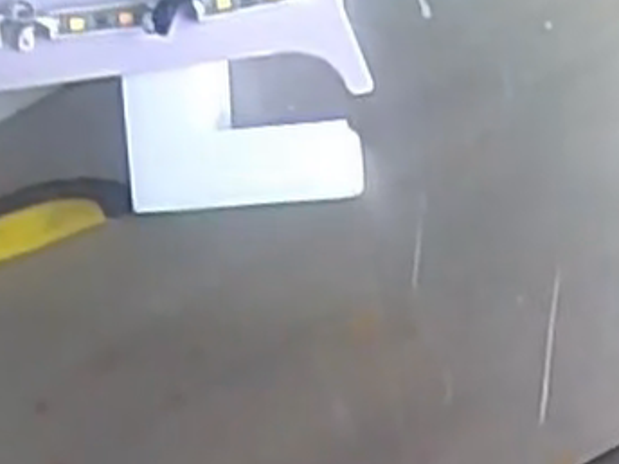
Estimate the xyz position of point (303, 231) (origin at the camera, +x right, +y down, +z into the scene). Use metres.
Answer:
(-0.002, 0.000, 0.380)

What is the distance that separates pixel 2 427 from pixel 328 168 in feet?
0.400

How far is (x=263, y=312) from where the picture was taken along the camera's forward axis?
0.383 metres

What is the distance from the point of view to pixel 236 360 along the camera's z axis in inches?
15.19

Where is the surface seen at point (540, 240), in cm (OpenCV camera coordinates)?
(6.3, 0.2, 37.5)

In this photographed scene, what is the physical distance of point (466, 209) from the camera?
14.79 inches

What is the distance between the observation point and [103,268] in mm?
386

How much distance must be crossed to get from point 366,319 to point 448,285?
0.98 inches

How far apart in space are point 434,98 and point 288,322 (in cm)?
7.4

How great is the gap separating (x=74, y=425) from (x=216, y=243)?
0.068m

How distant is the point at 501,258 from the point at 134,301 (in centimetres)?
10.5

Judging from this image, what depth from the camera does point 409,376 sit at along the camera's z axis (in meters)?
0.377

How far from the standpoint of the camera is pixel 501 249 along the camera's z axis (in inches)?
14.78

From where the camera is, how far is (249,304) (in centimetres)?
38.4

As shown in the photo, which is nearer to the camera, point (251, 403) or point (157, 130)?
point (157, 130)

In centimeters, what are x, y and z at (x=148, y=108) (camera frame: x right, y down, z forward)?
(-4.0, -3.0, 34.0)

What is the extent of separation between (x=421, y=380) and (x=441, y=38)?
9.4 cm

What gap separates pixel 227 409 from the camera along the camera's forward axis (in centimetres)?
38.6

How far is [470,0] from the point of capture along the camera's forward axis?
37.4 cm
